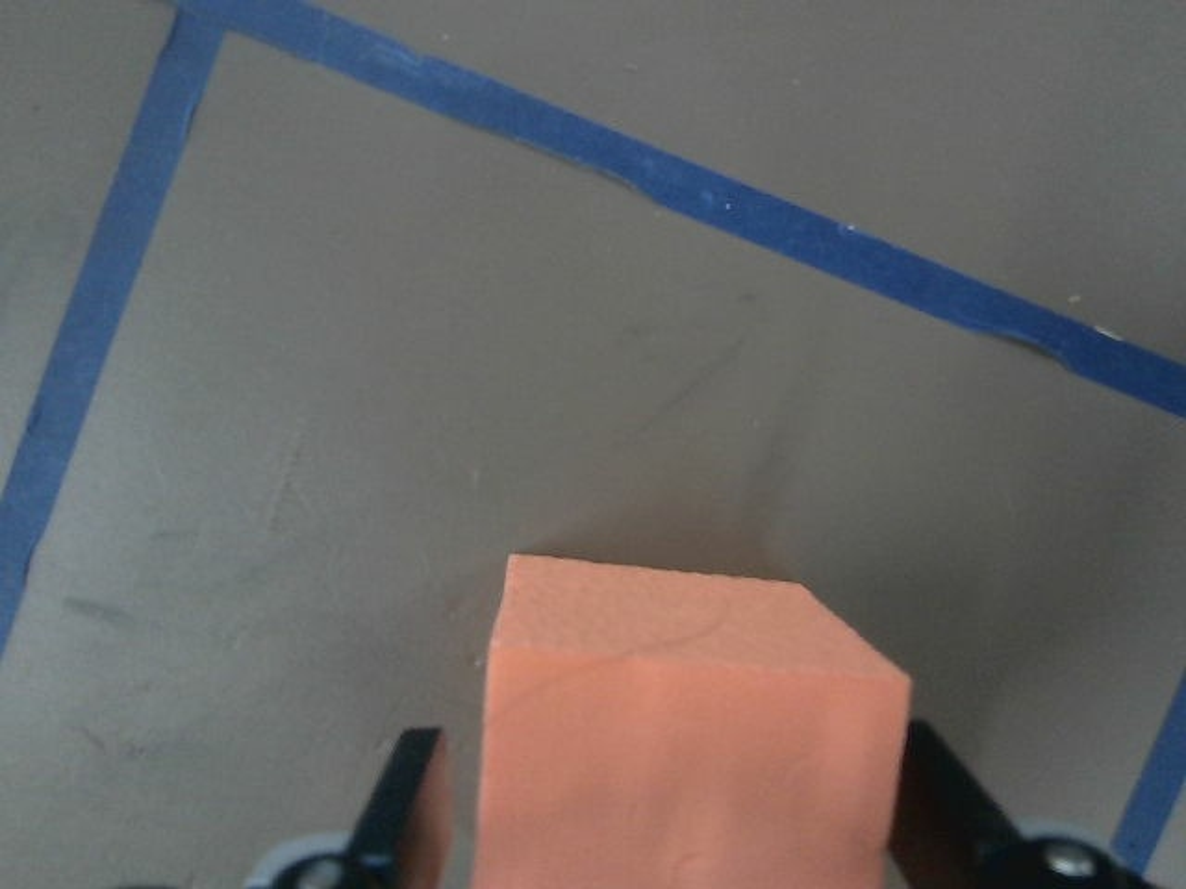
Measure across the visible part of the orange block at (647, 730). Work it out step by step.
Actual span ~ 5.6 cm
Edges: (486, 721), (900, 746)
Span in pixels = sqrt((900 - 486)**2 + (746 - 721)**2) = 415 px
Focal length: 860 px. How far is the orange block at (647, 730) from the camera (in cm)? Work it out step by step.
Distance from the camera = focal length * actual span / span in pixels = 860 * 5.6 / 415 = 11.6 cm
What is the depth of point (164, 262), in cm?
16.4
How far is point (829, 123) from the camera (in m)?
0.17
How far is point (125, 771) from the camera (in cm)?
17.2
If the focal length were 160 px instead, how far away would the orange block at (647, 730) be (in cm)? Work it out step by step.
Distance from the camera = focal length * actual span / span in pixels = 160 * 5.6 / 415 = 2.2 cm
